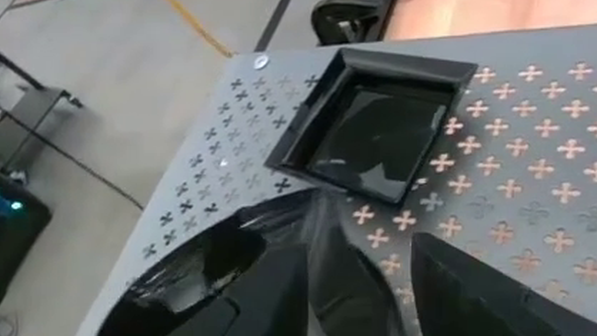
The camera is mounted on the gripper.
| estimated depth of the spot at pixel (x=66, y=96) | 101in |
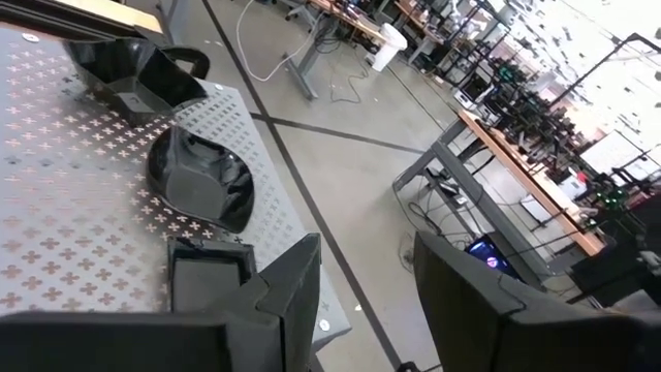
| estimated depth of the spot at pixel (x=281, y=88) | 113in |
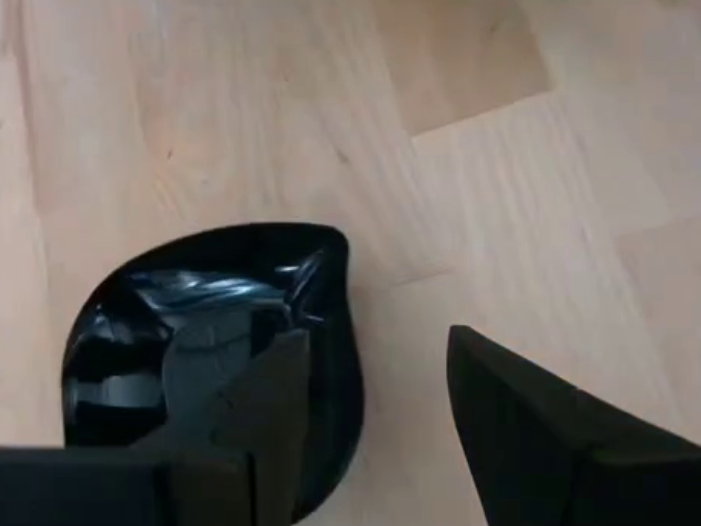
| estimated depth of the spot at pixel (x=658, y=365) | 6in |
